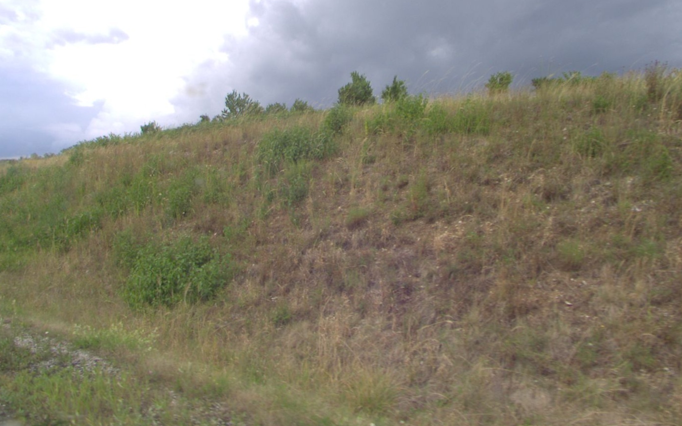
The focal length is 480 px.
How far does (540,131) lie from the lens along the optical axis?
7576 millimetres

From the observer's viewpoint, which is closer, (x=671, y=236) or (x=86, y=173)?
(x=671, y=236)

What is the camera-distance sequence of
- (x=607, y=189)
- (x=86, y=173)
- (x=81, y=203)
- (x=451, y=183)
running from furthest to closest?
(x=86, y=173), (x=81, y=203), (x=451, y=183), (x=607, y=189)

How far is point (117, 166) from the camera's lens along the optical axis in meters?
13.1

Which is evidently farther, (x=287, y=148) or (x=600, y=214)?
(x=287, y=148)

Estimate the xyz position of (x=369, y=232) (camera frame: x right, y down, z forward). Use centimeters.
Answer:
(39, 26, 698)

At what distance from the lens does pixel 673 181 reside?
5804mm

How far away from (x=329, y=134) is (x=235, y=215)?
2.37 meters

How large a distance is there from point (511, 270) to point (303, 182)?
4.05 meters

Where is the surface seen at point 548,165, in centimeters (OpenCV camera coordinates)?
(284, -63, 680)

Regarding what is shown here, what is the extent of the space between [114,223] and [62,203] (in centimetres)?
309

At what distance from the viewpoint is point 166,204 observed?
9754mm

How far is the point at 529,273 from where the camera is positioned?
5620 millimetres

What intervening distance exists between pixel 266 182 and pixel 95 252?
3.63 meters

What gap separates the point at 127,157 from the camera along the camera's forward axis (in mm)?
13397

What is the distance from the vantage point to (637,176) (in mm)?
6259

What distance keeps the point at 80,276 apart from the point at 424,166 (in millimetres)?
6436

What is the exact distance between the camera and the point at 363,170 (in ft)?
28.0

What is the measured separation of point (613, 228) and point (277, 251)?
4.38 m

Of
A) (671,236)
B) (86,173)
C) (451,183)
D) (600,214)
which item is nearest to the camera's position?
(671,236)

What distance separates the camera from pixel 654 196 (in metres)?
5.91

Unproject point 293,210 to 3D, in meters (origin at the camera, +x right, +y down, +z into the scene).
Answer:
(-0.78, -0.04, 7.81)

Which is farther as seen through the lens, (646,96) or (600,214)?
(646,96)
